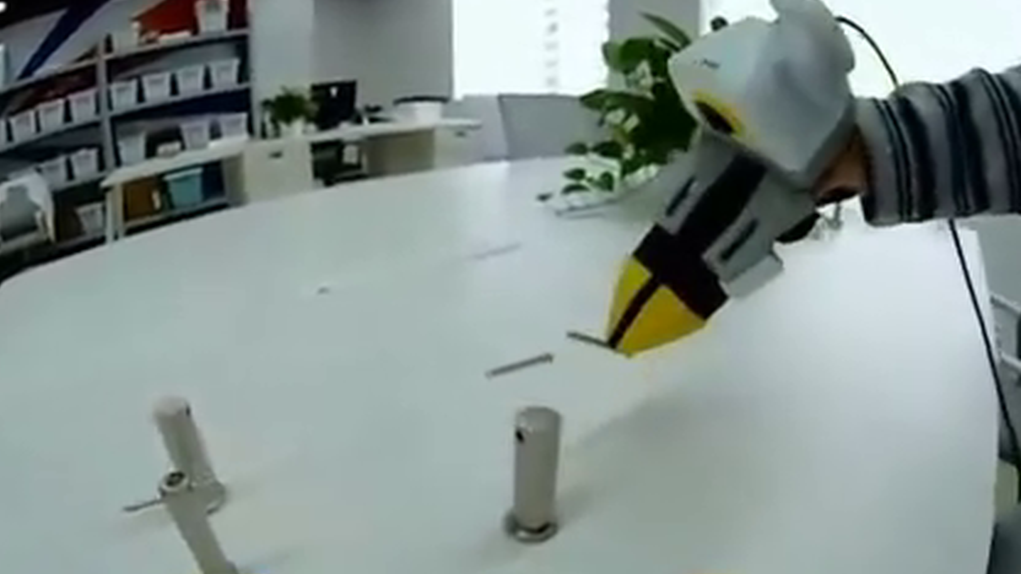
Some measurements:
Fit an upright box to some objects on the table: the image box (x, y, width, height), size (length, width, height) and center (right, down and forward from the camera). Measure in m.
1. silver metal cylinder: [503, 407, 59, 135], [0.021, 0.013, 0.064], [0.011, 0.086, 0.217] m

